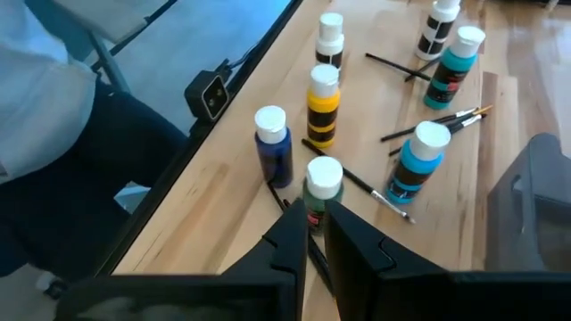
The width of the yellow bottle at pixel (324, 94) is 0.031 m.
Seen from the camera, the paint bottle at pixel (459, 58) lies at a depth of 0.317 m.
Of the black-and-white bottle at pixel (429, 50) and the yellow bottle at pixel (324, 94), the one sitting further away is the black-and-white bottle.
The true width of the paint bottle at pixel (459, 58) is 0.033 m.
